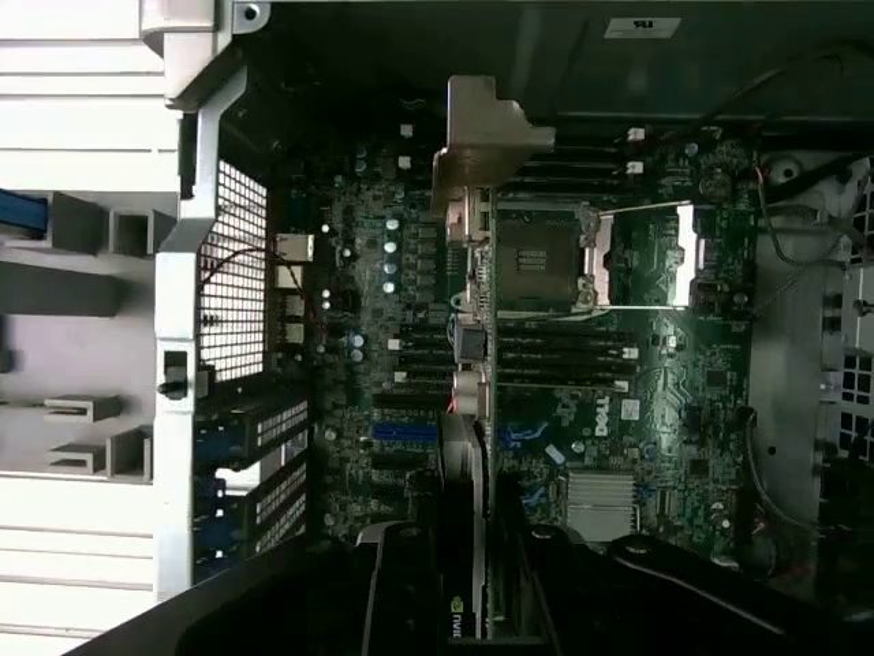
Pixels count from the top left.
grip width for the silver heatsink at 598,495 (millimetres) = 43
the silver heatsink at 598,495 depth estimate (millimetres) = 346
